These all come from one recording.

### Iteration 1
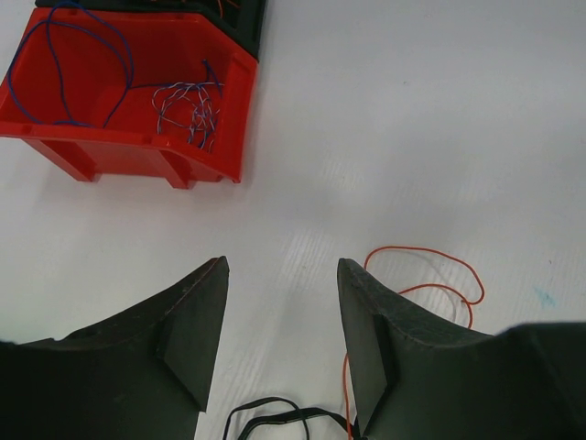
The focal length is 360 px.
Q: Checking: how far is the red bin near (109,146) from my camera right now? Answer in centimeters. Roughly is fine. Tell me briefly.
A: Estimated at 27 centimeters.
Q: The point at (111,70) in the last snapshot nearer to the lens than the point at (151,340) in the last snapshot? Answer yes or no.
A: No

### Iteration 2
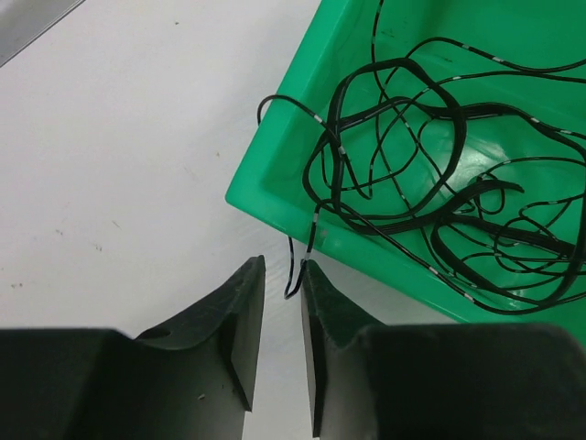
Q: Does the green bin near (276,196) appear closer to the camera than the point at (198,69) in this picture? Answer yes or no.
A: Yes
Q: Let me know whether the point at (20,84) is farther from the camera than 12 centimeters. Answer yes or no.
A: Yes

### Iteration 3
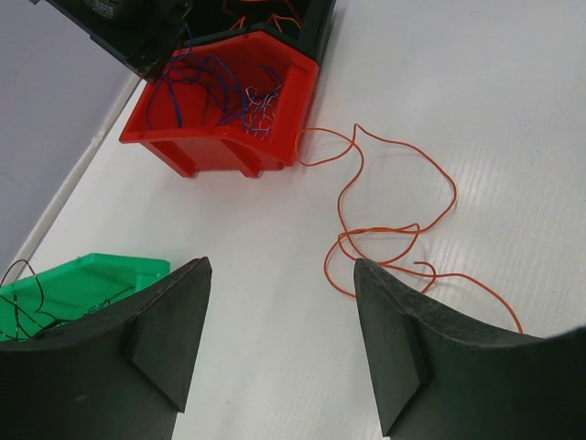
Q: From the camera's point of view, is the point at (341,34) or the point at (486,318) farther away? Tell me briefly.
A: The point at (341,34), by depth.
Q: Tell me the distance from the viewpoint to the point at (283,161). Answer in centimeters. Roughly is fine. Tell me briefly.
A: 33 centimeters or so.

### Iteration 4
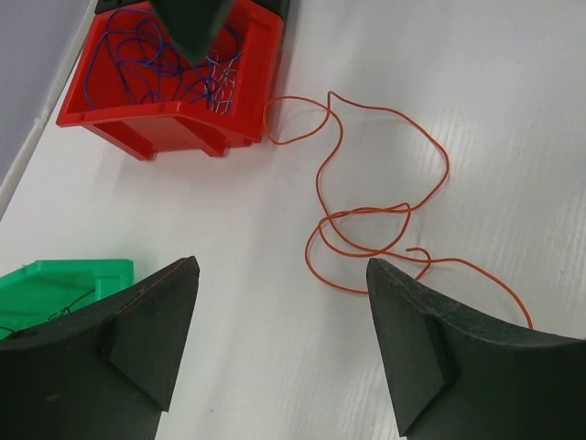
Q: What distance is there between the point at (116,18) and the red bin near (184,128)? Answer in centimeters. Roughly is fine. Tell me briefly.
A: I'd say 15 centimeters.
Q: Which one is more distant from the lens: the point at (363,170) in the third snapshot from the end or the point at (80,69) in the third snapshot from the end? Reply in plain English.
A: the point at (80,69) in the third snapshot from the end
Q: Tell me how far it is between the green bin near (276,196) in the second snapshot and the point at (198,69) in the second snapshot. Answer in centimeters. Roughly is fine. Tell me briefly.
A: ~13 centimeters
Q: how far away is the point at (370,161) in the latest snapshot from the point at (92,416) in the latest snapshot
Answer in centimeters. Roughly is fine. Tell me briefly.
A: Just about 24 centimeters.
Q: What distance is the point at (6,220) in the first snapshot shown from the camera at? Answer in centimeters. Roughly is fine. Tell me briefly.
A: Roughly 31 centimeters.
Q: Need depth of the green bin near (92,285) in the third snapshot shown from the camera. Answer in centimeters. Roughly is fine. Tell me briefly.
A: Maybe 35 centimeters.
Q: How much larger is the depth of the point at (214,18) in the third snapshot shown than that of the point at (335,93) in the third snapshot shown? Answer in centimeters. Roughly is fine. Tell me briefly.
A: 8 centimeters, approximately.
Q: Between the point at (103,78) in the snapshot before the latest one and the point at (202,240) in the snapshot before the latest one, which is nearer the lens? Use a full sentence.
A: That would be the point at (202,240) in the snapshot before the latest one.
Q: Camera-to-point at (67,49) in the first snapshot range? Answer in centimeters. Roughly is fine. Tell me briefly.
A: Roughly 31 centimeters from the viewpoint.
